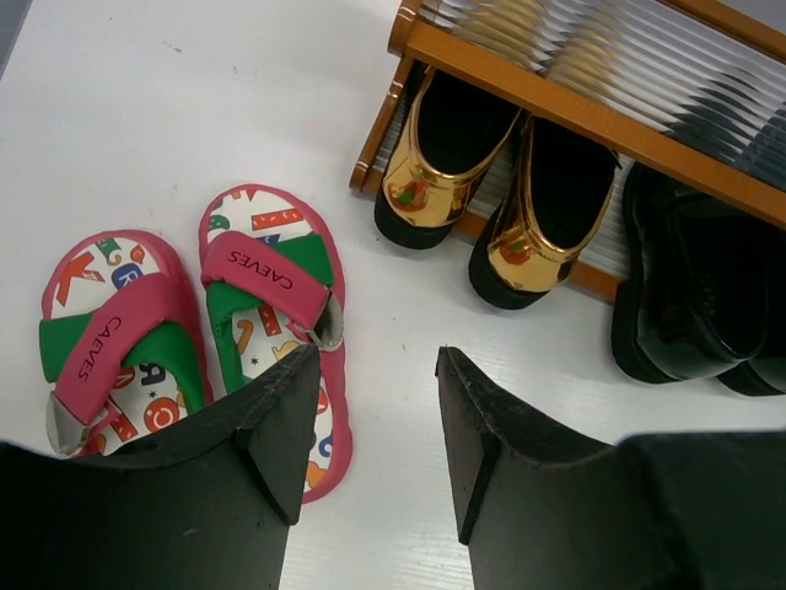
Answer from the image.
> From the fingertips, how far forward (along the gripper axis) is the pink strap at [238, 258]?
about 148 millimeters
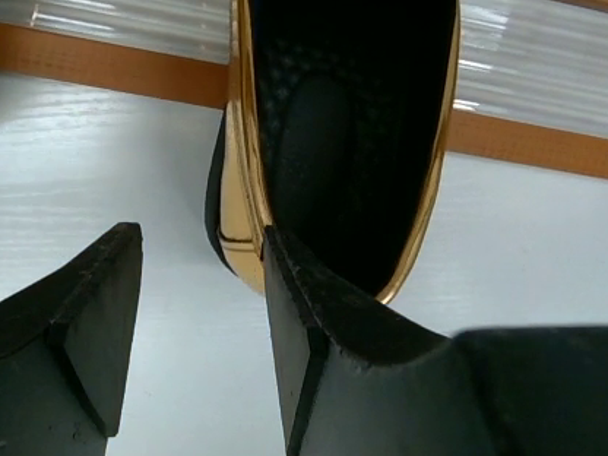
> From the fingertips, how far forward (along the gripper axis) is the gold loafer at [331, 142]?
about 76 millimeters
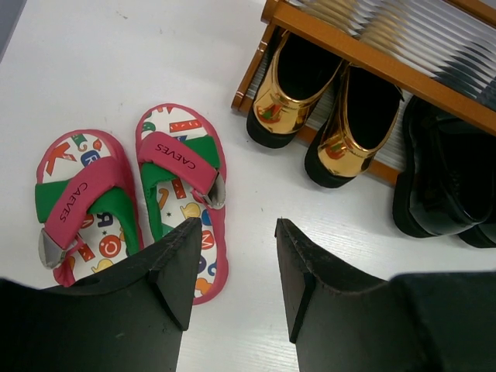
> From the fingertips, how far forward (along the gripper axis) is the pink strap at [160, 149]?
about 159 millimeters
